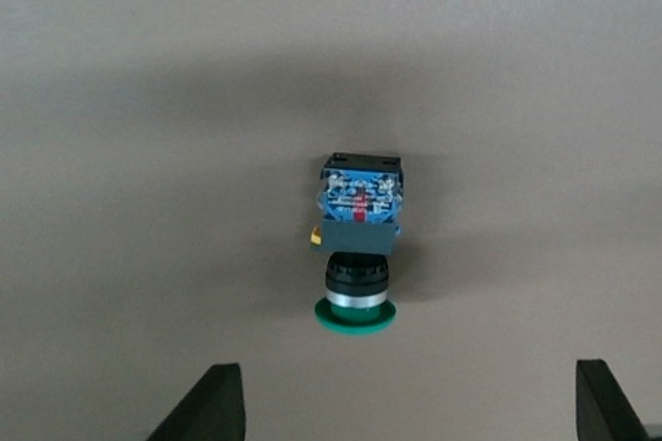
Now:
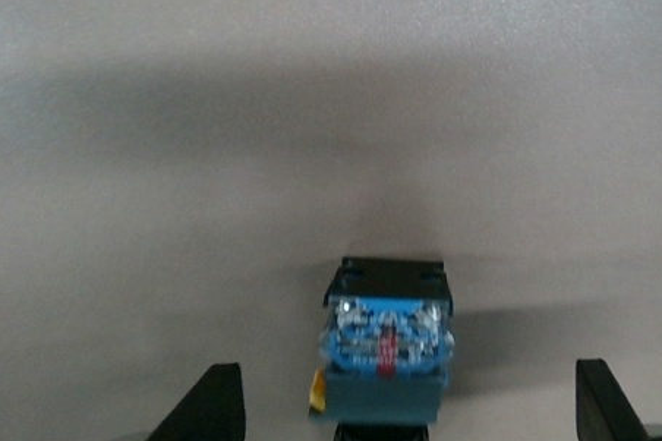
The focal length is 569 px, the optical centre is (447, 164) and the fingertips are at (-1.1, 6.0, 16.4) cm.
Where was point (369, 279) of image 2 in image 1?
[350, 162]
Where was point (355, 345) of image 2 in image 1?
[339, 200]
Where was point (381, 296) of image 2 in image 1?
[356, 170]
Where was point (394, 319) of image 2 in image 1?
[364, 184]
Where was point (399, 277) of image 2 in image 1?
[369, 162]
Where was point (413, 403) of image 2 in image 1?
[377, 239]
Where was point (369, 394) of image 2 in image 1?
[349, 232]
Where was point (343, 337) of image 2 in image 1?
[332, 195]
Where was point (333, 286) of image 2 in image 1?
[326, 165]
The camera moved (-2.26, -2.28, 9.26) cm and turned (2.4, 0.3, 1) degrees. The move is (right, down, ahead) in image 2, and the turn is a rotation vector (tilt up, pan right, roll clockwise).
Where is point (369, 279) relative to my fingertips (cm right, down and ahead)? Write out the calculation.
In image 1: (350, 162)
Lens distortion: small
With the camera's turn undone = (350, 162) rotated by (-2.4, -0.3, -1) degrees = (347, 188)
Parallax in y = 188 − 279 = -91 px
Pixels from centre = 188 − 164 = 24 px
Depth = (focal length × move down − pixels from centre × move ahead) / parallax = (569 × (-2.28) − 24 × 9.26) / (-91) = (-1297.32 − 222.24) / (-91) = -1519.56 / (-91) = 16.7 cm
Right of the camera = (x − centre x) × depth / focal length = (369 − 447) × 16.7 / 569 = -2.3 cm
Down from the camera = (y − centre y) × depth / focal length = (279 − 164) × 16.7 / 569 = 3.4 cm
Offset = (right, down, depth) − fingertips = (-2.3, 3.4, 16.7) − (-1.1, 6.0, 16.4) = (-1.2, -2.6, 0.3) cm
Between the fingers? no
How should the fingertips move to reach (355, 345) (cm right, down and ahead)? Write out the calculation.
In image 1: (339, 200)
Lens distortion: small
With the camera's turn undone = (339, 200) rotated by (-2.4, -0.3, -1) degrees = (336, 226)
Parallax in y = 226 − 345 = -119 px
Pixels from centre = 226 − 164 = 62 px
Depth = (focal length × move down − pixels from centre × move ahead) / parallax = (569 × (-2.28) − 62 × 9.26) / (-119) = (-1297.32 − 574.12) / (-119) = -1871.44 / (-119) = 15.7 cm
Right of the camera = (x − centre x) × depth / focal length = (355 − 447) × 15.7 / 569 = -2.5 cm
Down from the camera = (y − centre y) × depth / focal length = (345 − 164) × 15.7 / 569 = 5.0 cm
Offset = (right, down, depth) − fingertips = (-2.5, 5.0, 15.7) − (-1.1, 6.0, 16.4) = (-1.4, -1.0, -0.7) cm
Between the fingers? maybe
